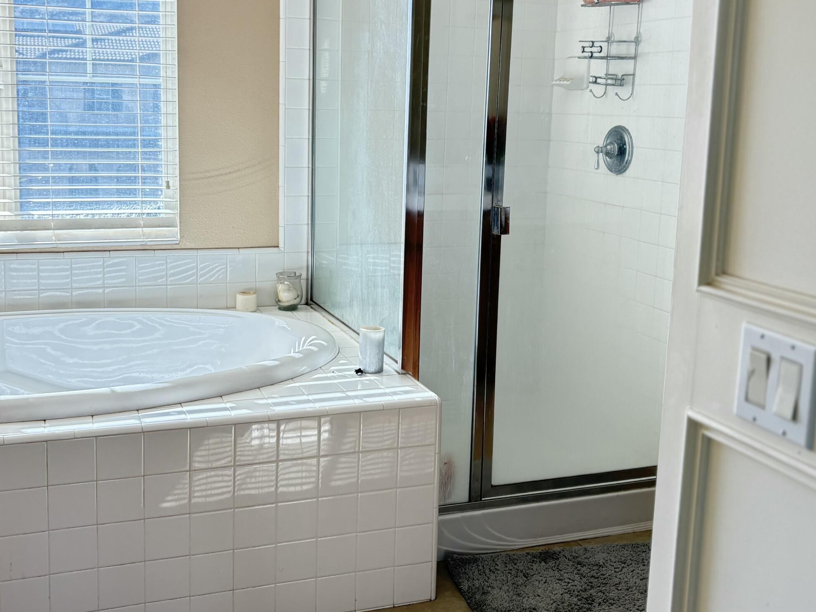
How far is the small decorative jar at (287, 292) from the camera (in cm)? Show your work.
Endpoints: (289, 269), (289, 310)
True span ≈ 15.4 cm
Apparent span = 310 - 269 = 41 px
Focal length ≈ 940 px
Distance from the camera = focal length · true span / apparent span = 940 · 15.4 / 41 = 353.1 cm
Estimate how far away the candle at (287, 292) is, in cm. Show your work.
Endpoints: (289, 269), (289, 310)
True span ≈ 15.5 cm
Apparent span = 310 - 269 = 41 px
Distance from the camera = focal length · true span / apparent span = 940 · 15.5 / 41 = 355.4 cm
